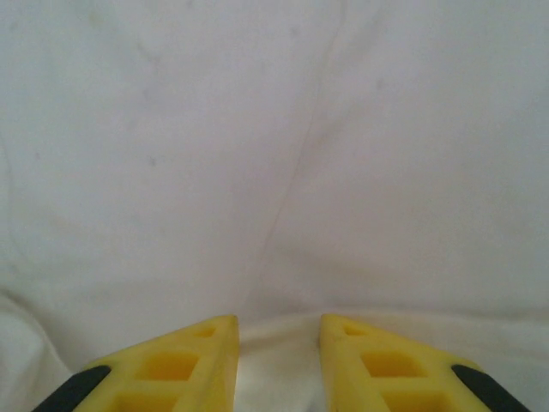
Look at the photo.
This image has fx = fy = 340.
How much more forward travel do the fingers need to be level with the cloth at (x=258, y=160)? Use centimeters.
5 cm

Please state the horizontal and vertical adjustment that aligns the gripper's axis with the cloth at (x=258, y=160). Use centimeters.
1 cm to the left and 3 cm up

